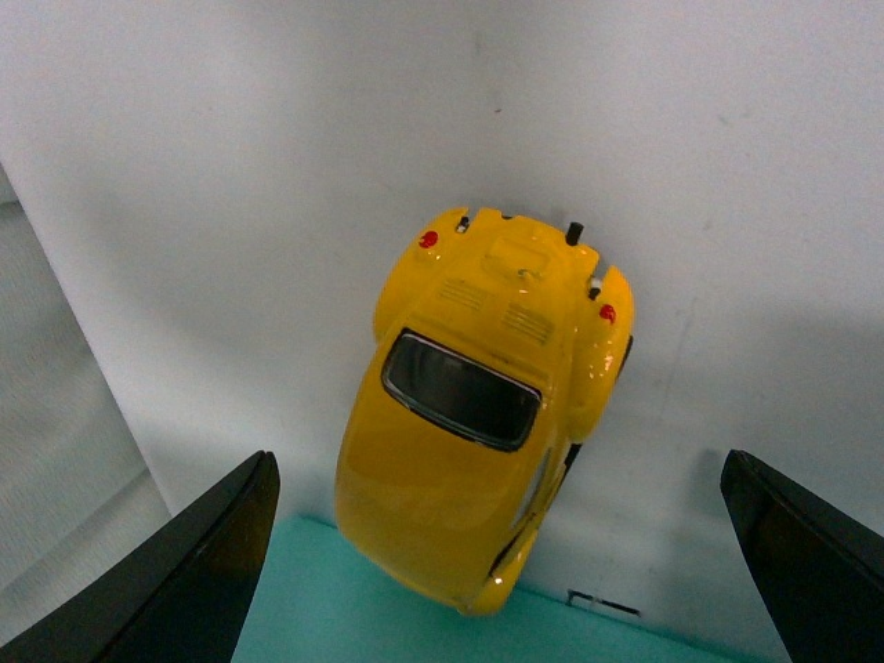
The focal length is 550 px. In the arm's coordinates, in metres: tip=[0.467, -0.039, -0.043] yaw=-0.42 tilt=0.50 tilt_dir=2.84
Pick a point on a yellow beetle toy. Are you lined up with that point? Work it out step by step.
Yellow beetle toy: pixel (486, 406)
Spot straight below the gripper: (489, 455)
Gap right in the image ≈ 0.003 m
Gap up in the image ≈ 0.021 m
Image right, in the arm's axes = (cos(yaw), sin(yaw)) = (cos(-0.42), sin(-0.42)) = (0.913, -0.408)
Image up, in the arm's axes = (-sin(yaw), cos(yaw)) = (0.408, 0.913)
Move = gap right × image right + gap up × image up = 0.003 × (0.913, -0.408) + 0.021 × (0.408, 0.913) = (0.011, 0.018) m
New position = tip + move = (0.467, -0.039) + (0.011, 0.018) = (0.478, -0.021) m
Distance to move = √(0.011² + 0.018²) = 0.021 m
Lined up (within 0.02 m)? 0.021 ≥ 0.02, so no
